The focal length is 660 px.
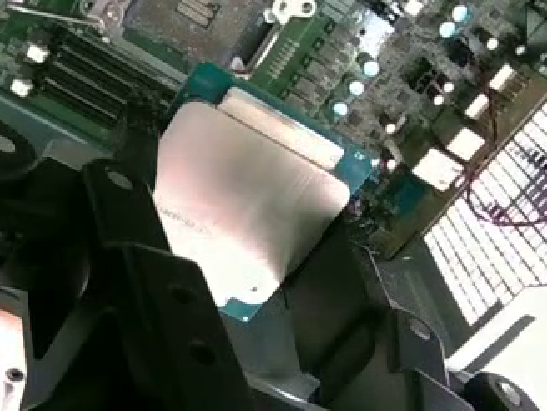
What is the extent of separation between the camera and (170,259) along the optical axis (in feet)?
0.298

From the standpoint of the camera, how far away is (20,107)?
34.8cm

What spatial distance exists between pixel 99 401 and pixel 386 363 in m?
0.053

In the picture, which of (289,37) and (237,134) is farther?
(289,37)

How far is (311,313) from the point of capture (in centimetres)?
14.5

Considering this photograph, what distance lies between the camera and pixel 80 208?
0.332ft

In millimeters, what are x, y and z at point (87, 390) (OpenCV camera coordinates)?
(-22, 22, 75)

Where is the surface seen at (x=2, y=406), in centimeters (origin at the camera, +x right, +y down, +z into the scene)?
(-17.9, 13.3, 41.4)

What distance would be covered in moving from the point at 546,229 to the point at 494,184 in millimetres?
54

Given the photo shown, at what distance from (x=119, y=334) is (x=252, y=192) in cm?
6.6

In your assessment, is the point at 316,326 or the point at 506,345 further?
the point at 506,345

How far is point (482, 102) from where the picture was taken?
361mm

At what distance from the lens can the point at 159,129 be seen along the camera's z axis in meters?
0.135

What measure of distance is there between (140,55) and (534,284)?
0.214 meters

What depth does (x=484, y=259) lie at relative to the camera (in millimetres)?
317

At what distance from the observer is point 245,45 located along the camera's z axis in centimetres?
34.6

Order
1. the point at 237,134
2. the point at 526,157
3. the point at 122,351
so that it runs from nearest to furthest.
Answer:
the point at 122,351, the point at 237,134, the point at 526,157

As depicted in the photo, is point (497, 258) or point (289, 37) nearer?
point (497, 258)

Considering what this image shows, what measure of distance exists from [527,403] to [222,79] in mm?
81

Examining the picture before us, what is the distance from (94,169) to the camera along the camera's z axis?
107 mm

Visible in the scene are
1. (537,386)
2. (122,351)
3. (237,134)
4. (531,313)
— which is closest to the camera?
(122,351)

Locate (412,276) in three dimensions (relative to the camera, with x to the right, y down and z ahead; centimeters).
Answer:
(7.3, 3.8, 36.4)

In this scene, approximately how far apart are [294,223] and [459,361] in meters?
0.169
